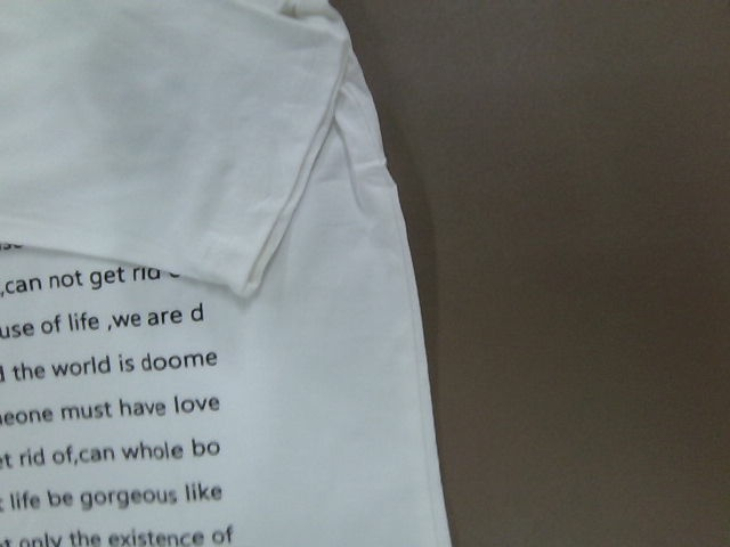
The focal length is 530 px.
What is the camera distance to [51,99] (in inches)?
10.22

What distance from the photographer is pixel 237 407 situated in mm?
258

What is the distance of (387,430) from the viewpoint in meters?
0.25

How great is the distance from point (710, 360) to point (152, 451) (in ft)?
0.88

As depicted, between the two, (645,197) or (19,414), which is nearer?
(645,197)

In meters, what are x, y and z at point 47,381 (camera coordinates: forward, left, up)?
(0.265, 0.161, -0.055)

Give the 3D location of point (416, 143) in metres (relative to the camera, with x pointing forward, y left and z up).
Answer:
(0.250, -0.024, 0.061)

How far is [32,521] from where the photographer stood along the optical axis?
0.27 meters

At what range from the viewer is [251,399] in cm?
25.7

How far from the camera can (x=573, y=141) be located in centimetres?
24.3

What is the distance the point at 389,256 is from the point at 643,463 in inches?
6.00

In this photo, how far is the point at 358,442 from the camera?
254 mm

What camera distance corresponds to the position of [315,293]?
253 mm

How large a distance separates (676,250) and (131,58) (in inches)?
10.72

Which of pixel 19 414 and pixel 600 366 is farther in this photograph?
pixel 19 414

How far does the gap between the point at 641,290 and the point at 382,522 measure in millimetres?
164

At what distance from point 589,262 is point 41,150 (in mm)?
271

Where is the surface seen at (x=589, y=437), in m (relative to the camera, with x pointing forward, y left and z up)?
(0.247, -0.104, -0.077)

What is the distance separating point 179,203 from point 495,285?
0.514 feet

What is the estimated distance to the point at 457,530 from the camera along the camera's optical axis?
0.25 meters
